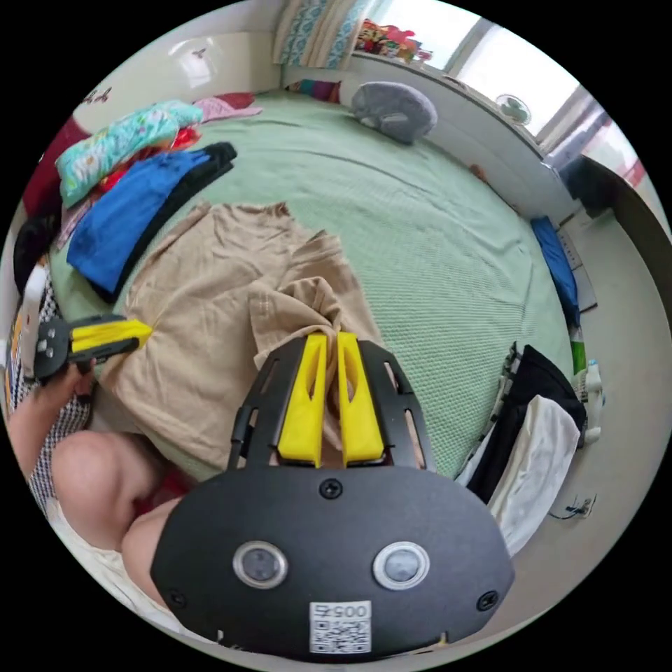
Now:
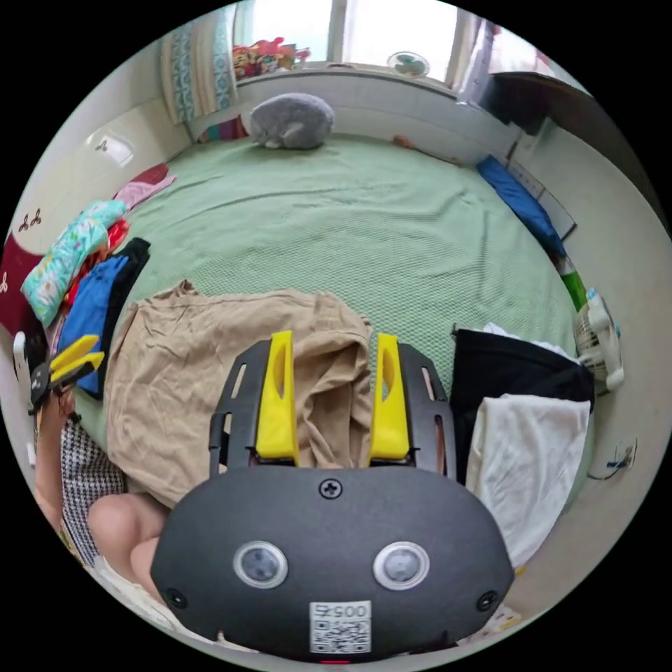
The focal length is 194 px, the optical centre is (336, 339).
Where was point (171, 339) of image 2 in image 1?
[256, 257]
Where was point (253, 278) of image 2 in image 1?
[362, 235]
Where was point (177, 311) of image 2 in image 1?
[268, 231]
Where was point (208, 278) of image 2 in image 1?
[311, 214]
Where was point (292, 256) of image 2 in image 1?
[399, 233]
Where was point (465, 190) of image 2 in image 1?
[521, 239]
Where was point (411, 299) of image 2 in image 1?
[483, 312]
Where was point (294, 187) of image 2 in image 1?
[393, 172]
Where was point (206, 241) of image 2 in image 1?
[308, 180]
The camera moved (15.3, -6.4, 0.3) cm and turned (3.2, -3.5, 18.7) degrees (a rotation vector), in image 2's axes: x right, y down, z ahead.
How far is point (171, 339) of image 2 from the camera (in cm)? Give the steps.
Match in image 1: (256, 257)
Lens distortion: too large to triangulate
Depth by eye: about 26.7 cm
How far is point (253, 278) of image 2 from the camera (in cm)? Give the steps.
Match in image 1: (362, 235)
Lens distortion: too large to triangulate
Depth by eye: about 31.5 cm
